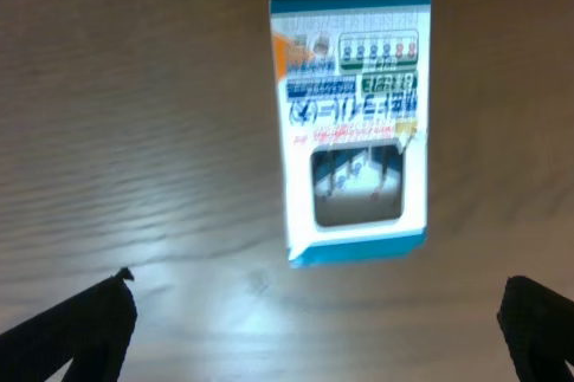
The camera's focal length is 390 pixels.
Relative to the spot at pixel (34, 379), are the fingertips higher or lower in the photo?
higher

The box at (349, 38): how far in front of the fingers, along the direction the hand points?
115mm

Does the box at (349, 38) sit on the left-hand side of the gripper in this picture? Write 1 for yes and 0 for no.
0

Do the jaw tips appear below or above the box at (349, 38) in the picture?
below

